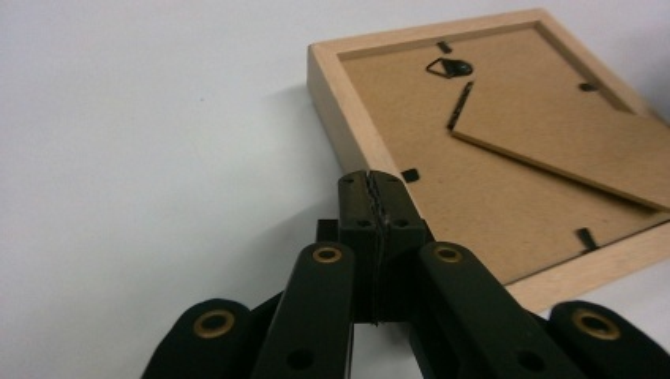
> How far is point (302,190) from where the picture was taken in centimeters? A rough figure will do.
14 cm
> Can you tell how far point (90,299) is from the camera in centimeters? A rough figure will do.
11 cm
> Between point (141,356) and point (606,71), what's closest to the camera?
Point (141,356)
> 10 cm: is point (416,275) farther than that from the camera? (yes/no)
No
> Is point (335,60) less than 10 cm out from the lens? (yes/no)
No
